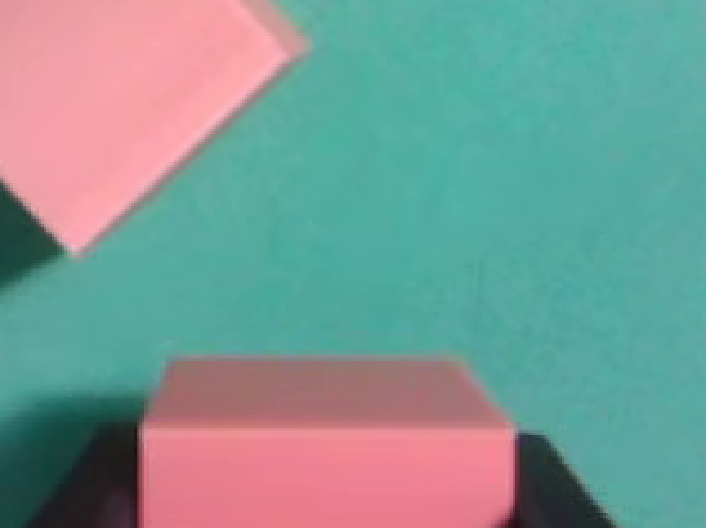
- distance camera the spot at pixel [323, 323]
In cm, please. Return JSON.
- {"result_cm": 16.2}
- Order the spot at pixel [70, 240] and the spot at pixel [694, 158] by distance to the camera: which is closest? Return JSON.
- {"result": "spot at pixel [70, 240]"}
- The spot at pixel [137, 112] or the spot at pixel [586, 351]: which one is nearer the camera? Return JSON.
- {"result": "spot at pixel [137, 112]"}
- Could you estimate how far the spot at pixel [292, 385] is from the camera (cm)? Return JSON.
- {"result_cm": 11.7}
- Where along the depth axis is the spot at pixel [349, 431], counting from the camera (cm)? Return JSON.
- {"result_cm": 10.1}
